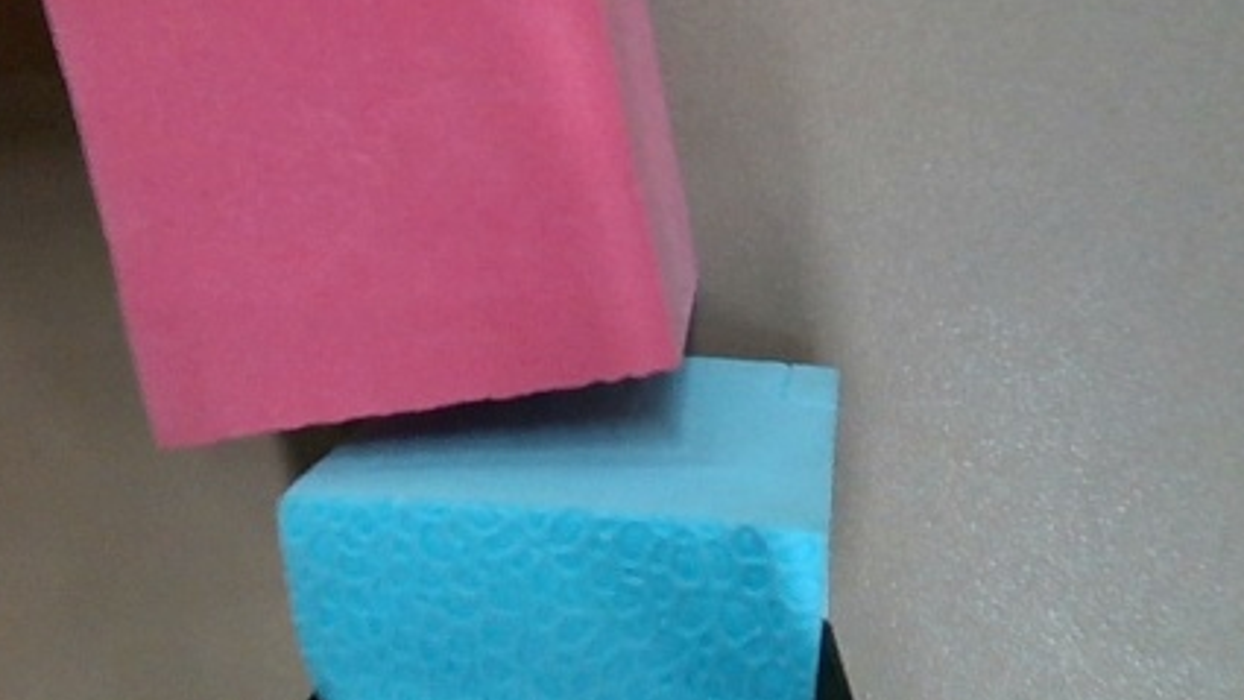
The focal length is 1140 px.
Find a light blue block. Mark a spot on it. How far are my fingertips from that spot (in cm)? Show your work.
Where the fingertips would meet: at (594, 669), depth ≈ 16.4 cm
Light blue block: at (560, 601), depth ≈ 11.9 cm
Forward = object depth - fingertip depth = 11.9 - 16.4 = -4.5 cm
Right of the fingertips ≈ -0.1 cm
Down from the fingertips ≈ -2.4 cm
Distance = sqrt(forward^2 + right^2 + down^2) = sqrt((-4.5)^2 + (-0.1)^2 + (-2.4)^2) = 5.1 cm
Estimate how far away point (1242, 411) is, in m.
0.178
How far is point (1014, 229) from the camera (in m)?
0.176
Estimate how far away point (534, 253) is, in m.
0.119
